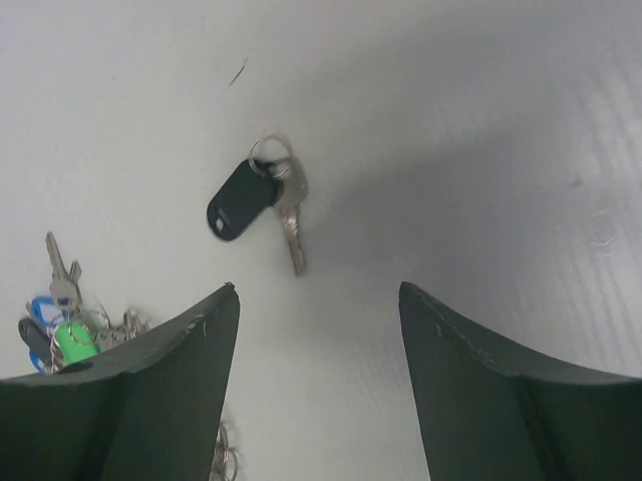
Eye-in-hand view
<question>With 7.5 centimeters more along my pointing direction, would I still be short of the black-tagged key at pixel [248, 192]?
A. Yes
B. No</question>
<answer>B</answer>
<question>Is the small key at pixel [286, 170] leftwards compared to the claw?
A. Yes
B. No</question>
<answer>A</answer>
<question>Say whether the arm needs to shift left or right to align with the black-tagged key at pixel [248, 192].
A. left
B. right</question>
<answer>A</answer>
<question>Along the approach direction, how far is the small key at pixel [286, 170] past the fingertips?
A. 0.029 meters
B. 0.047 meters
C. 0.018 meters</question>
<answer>B</answer>
